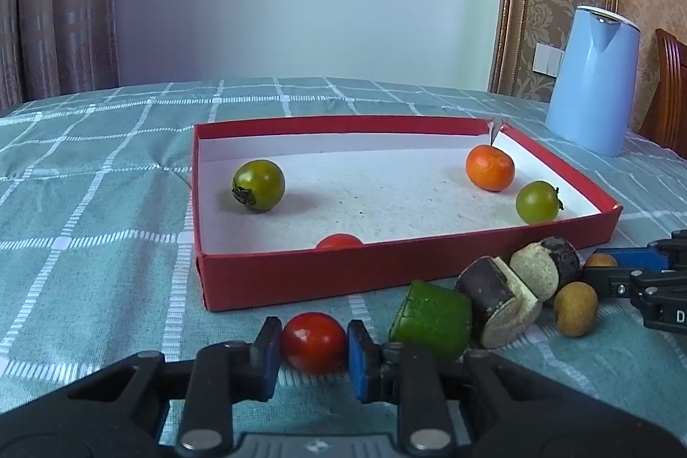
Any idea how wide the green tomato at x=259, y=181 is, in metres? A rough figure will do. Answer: 0.03 metres
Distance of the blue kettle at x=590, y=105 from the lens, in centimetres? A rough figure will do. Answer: 47 centimetres
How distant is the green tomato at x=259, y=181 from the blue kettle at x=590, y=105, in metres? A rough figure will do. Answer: 0.54 metres
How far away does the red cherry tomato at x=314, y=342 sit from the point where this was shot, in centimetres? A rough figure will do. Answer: 14 centimetres
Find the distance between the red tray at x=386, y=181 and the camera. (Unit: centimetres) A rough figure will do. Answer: 31 centimetres
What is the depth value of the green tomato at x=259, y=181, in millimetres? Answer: 242 millimetres
